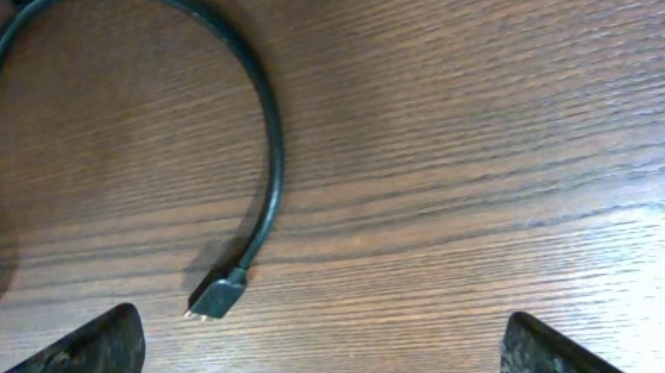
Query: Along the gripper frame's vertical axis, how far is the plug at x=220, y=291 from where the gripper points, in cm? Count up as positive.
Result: -4.6
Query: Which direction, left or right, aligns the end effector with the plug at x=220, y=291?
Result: left
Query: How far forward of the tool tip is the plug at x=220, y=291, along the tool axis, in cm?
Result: 7.1
